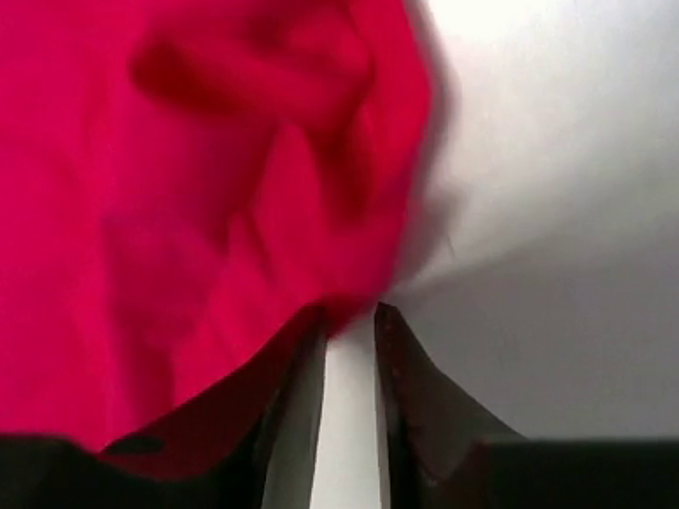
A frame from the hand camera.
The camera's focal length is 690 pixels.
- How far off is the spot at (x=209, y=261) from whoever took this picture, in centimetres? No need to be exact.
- Approx. 16 cm
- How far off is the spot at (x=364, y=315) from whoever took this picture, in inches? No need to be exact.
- Approx. 6 in
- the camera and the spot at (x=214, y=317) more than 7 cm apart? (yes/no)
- Yes
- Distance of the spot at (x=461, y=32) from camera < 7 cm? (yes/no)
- No
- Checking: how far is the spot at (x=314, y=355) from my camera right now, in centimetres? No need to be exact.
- Approx. 13 cm
